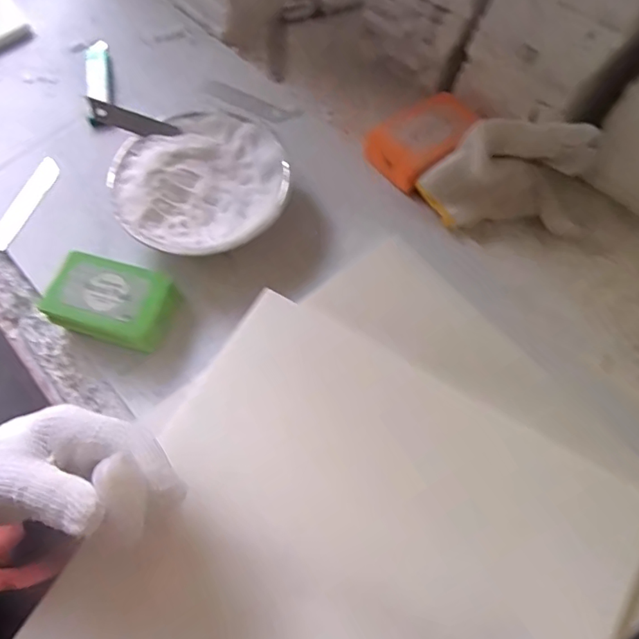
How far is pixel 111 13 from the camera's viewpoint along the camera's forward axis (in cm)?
58.0

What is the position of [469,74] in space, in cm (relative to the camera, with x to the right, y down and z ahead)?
(13.3, -22.1, 50.0)

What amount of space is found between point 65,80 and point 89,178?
0.460ft

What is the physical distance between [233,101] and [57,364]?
0.308 m

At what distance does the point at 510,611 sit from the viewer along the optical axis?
0.319 meters

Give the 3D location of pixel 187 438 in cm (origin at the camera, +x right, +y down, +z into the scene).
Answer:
(-9.5, 8.5, 35.2)

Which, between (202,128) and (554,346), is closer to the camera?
(554,346)

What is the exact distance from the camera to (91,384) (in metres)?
0.403

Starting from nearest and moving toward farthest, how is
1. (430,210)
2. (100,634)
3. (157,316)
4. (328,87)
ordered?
1. (100,634)
2. (157,316)
3. (430,210)
4. (328,87)

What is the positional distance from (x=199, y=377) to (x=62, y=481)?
0.139 meters

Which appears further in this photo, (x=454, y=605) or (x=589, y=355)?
(x=589, y=355)

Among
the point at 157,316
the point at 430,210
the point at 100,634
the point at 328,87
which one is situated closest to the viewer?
the point at 100,634

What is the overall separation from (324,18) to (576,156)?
0.335 meters

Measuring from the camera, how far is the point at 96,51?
55.4cm

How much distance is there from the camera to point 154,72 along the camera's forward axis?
1.782ft

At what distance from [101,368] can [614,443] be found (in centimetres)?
39.1

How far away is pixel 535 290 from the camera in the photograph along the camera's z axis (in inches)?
17.36

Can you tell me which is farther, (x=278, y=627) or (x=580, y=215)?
(x=580, y=215)

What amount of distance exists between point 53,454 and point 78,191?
0.982ft

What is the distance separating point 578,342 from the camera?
0.422m

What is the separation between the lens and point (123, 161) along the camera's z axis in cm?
44.5

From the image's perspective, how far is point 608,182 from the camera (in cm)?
47.5

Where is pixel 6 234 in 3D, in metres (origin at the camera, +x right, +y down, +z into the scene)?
(-0.290, -0.079, 0.456)
